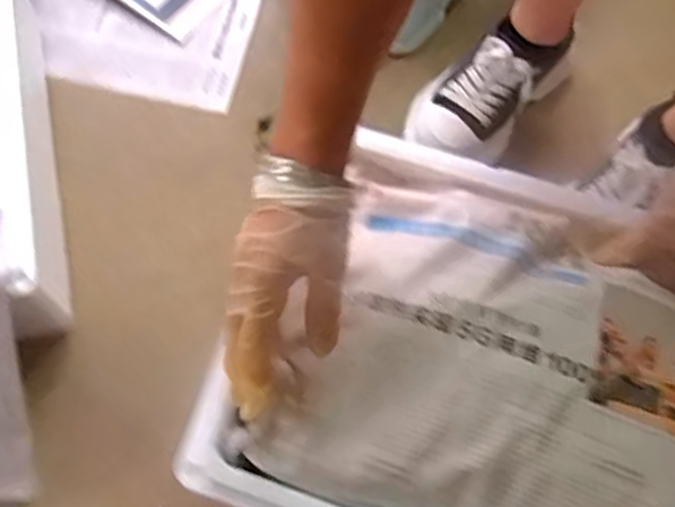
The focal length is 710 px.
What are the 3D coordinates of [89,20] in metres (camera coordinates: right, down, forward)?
(-0.318, -0.298, 0.870)

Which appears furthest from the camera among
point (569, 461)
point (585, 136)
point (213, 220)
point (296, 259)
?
point (585, 136)

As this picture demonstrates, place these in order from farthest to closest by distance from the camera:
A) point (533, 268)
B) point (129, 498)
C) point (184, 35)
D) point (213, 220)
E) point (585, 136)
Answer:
point (585, 136) > point (184, 35) > point (213, 220) > point (129, 498) > point (533, 268)

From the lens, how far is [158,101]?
82.7cm

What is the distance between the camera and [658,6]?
1.004 meters

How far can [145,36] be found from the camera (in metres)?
0.856

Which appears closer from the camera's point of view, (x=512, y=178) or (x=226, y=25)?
(x=512, y=178)

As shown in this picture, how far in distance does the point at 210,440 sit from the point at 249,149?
0.435m

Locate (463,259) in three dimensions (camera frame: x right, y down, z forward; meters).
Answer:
(0.084, 0.004, 0.505)

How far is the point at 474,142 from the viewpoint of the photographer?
78.7 centimetres

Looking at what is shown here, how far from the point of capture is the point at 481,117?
0.779 m

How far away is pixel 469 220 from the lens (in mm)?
527

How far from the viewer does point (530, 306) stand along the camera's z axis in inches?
19.62

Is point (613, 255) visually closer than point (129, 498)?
Yes

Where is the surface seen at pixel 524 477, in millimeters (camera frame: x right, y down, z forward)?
(113, 138, 459)

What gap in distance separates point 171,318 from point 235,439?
0.302 metres

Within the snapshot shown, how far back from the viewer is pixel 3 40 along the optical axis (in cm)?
67.9

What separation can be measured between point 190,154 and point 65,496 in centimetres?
38.9

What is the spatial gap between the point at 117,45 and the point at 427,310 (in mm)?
572

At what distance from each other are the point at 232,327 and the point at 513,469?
195mm

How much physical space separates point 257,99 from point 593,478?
0.557 m

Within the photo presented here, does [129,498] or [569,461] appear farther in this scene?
[129,498]

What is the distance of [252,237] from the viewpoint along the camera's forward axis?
425 mm
